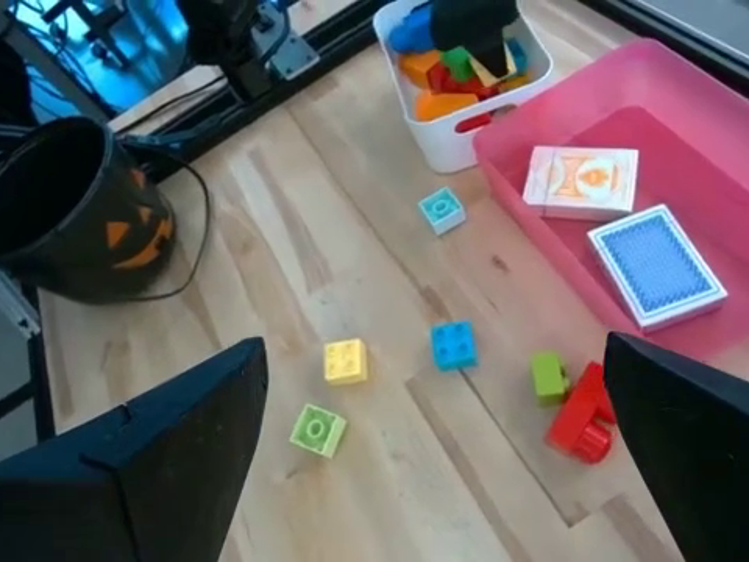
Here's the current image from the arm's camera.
**What's the depth of the red block at pixel (578, 431) in this frame, in m?**
Its depth is about 0.340 m.

**What's the depth of the small green block at pixel (320, 426) in this frame, in m?**
Its depth is about 0.403 m.

**What's the depth of the yellow block at pixel (345, 356) in this frame, in m?**
Its depth is about 0.430 m.

**What's the depth of the blue block at pixel (453, 337) in this frame, in m?**
Its depth is about 0.409 m.

